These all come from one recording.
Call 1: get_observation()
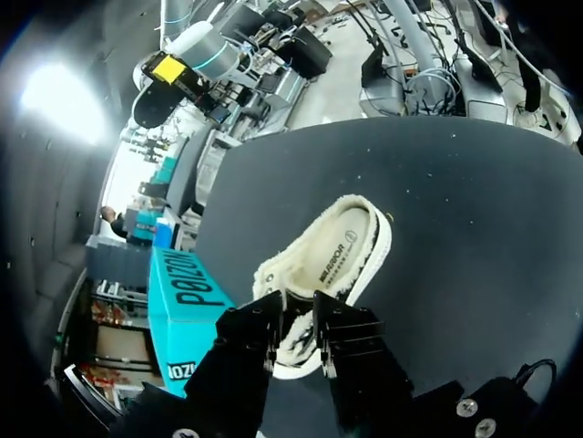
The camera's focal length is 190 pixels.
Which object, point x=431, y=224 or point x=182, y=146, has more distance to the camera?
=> point x=182, y=146
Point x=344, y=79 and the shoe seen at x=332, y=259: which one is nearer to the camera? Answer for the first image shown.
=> shoe seen at x=332, y=259
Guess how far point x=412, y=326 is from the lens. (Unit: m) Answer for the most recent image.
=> 0.157
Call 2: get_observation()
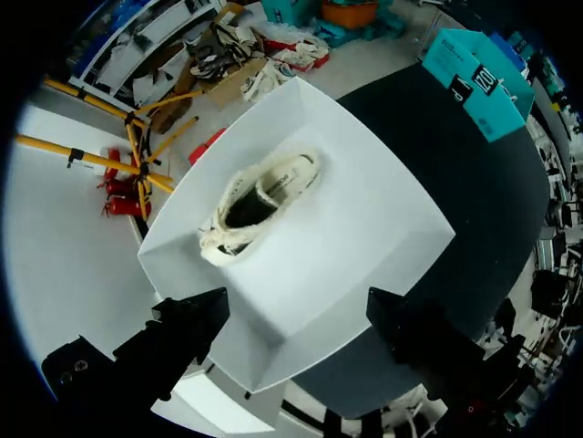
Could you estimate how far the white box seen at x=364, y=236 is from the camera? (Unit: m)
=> 0.330
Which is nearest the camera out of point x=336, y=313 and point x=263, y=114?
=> point x=263, y=114
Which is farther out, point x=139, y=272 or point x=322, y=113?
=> point x=139, y=272
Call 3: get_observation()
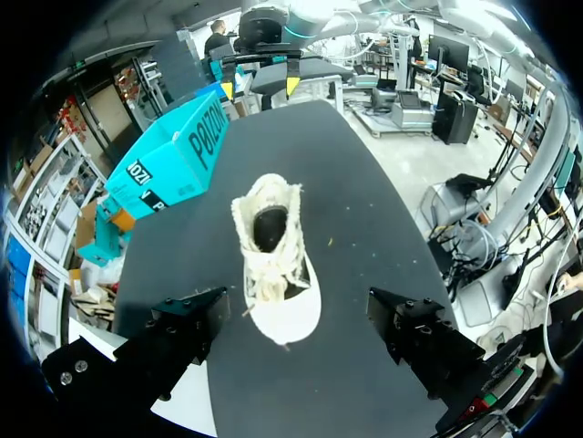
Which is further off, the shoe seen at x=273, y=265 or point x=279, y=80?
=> point x=279, y=80
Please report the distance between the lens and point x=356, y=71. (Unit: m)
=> 2.306
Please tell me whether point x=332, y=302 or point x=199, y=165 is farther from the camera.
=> point x=199, y=165
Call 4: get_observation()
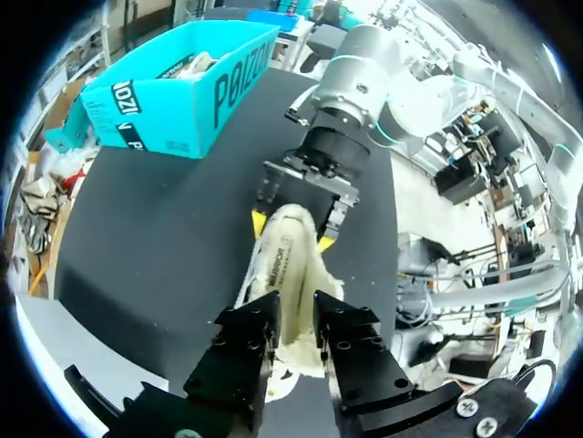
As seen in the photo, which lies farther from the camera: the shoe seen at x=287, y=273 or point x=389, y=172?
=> point x=389, y=172
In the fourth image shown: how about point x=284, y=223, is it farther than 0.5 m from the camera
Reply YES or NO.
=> NO
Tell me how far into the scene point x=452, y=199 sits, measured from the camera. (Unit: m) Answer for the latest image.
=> 1.676
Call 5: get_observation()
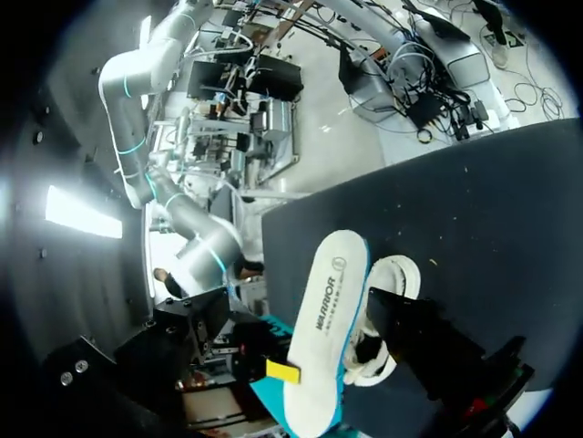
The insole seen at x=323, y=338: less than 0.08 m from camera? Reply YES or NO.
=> NO
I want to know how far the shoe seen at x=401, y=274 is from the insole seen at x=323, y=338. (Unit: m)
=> 0.143
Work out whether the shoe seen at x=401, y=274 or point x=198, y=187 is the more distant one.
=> point x=198, y=187
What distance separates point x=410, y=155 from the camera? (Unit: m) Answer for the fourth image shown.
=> 1.569
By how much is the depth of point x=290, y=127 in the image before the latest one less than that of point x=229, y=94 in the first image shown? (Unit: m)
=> 2.532
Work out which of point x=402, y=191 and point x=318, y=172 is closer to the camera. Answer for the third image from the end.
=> point x=318, y=172
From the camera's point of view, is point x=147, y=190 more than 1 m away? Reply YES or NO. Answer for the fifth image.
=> NO
